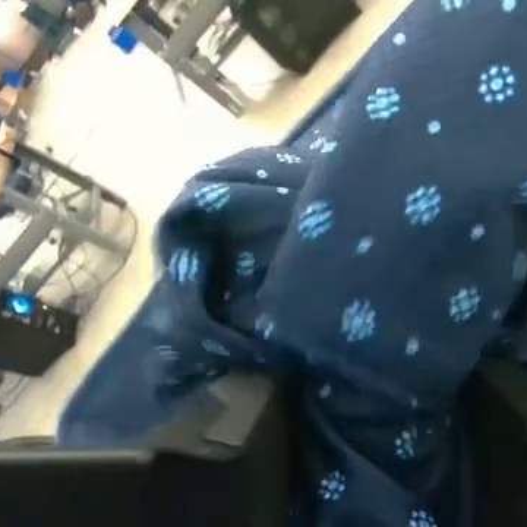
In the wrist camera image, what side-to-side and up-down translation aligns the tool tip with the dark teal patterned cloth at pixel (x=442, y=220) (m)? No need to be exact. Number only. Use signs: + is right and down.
(0.01, -0.04)

